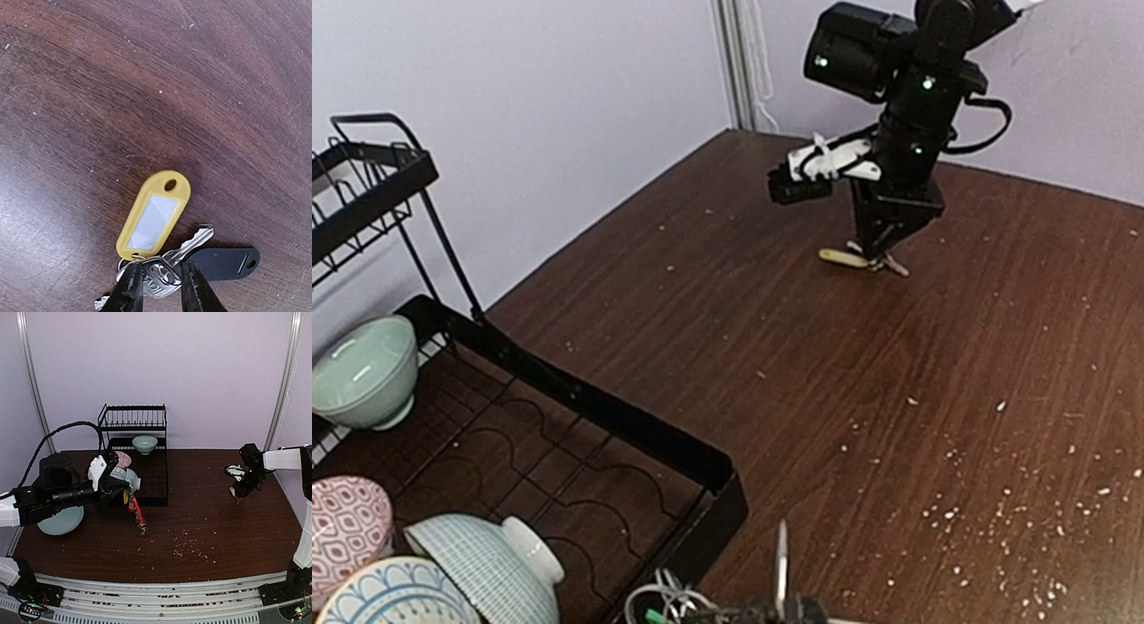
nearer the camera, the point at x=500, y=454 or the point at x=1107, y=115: point at x=500, y=454
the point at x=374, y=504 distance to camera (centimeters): 37.4
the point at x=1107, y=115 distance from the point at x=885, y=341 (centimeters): 42.4
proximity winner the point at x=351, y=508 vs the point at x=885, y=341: point at x=351, y=508
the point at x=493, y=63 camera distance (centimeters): 55.7
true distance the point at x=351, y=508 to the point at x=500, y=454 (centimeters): 13.2
